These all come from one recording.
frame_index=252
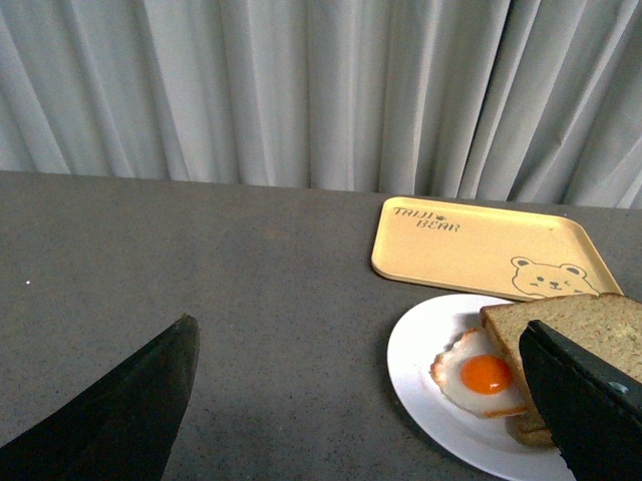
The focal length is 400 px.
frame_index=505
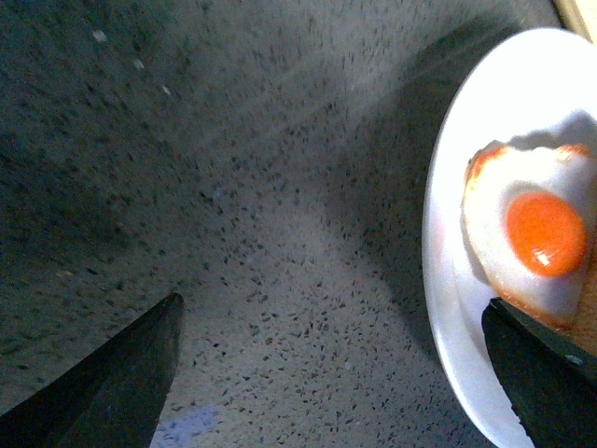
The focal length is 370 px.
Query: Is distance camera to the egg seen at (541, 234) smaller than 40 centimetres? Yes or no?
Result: yes
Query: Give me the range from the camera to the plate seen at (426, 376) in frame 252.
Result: Estimated at 37.9 centimetres.
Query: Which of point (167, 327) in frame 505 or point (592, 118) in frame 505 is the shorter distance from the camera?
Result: Point (167, 327) in frame 505.
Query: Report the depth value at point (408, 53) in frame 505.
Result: 16.6 centimetres, roughly.
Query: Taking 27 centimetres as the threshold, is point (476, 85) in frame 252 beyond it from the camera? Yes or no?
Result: yes
